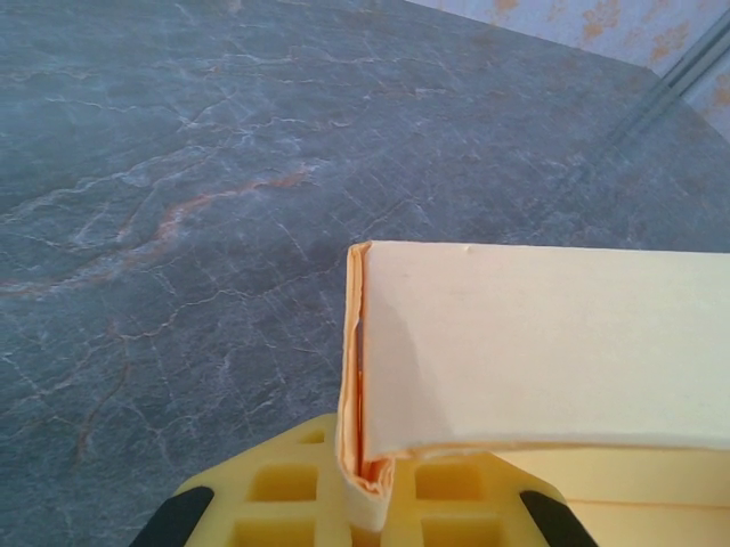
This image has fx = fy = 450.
Q1. What's the depth to point (569,123) in centimeters? Number only.
A1. 39.3

Q2. How far into the scene is point (392,187), counting from the camera in centimeters? Number only.
A2. 24.7

Q3. Determine whether point (341,130) is positioned farther from the camera than point (641,233). Reply YES or NO.
A3. NO

Q4. Tell me the distance from the viewpoint to point (662,147). I need it in centimeters. Number only.
A4. 44.9

